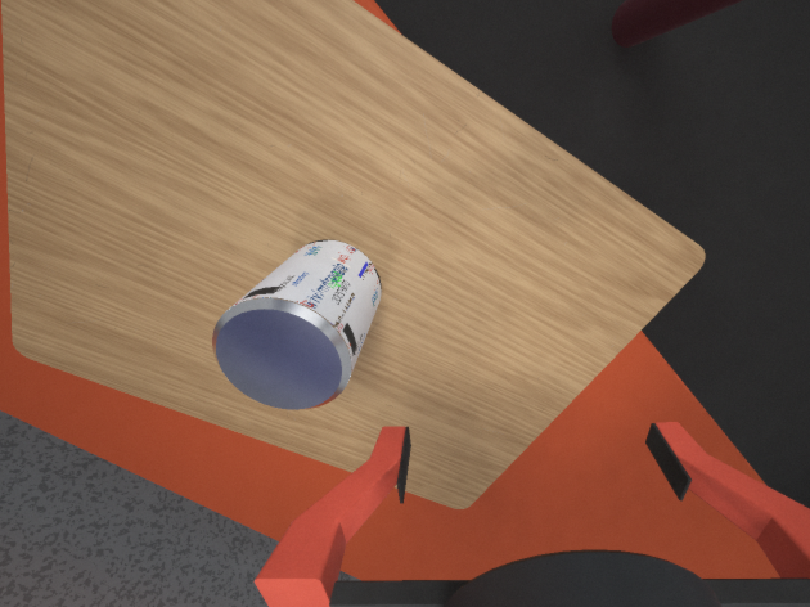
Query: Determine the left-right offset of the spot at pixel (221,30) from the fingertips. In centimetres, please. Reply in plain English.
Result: Roughly 16.6 cm to the left for the spot at pixel (221,30).
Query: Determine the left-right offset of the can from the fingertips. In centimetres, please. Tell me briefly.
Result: Roughly 10.8 cm to the left for the can.
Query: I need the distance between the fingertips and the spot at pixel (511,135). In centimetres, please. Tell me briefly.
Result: Close to 19.4 cm.
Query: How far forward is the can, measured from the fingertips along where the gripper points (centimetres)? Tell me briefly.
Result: I'd say 5.4 cm.
